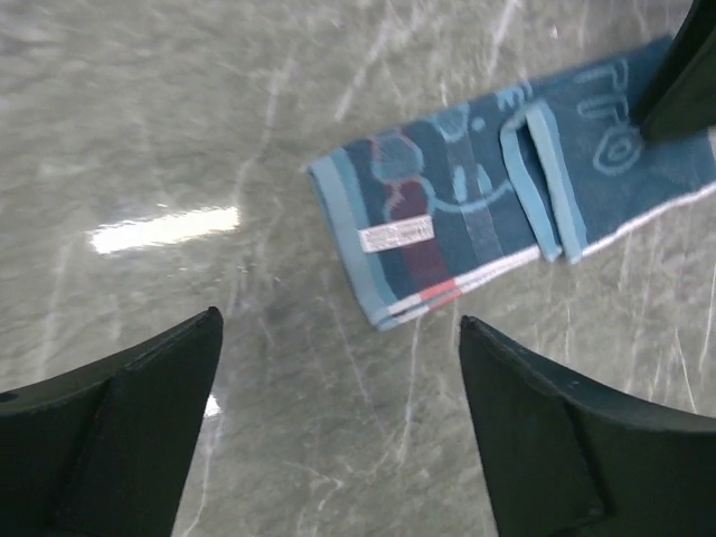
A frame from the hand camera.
Operator: How far away does the pale-blue hem at [555, 172] sit from the point where this was shot in cm?
Robot: About 32.0 cm.
Operator: Where along the depth axis is the towel at [448, 213], counting from the camera in cm?
Robot: About 31.3 cm.
Operator: Compute the depth difference, the surface at [100, 225] minus the surface at [630, 517]. (in cm)
Robot: About 20.0 cm.
